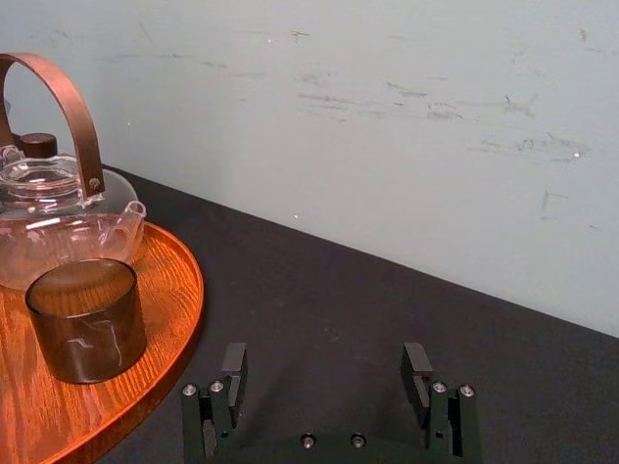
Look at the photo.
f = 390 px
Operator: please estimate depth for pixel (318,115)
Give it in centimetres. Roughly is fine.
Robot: About 42 centimetres.
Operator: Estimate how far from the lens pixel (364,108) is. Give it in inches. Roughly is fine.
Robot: About 16 inches.
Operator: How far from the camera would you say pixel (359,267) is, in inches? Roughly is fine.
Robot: About 16 inches.
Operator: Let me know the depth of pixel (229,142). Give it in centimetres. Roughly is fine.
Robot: About 49 centimetres.
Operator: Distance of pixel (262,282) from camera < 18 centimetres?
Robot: Nope.
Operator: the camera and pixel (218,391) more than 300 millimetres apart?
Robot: Nope.
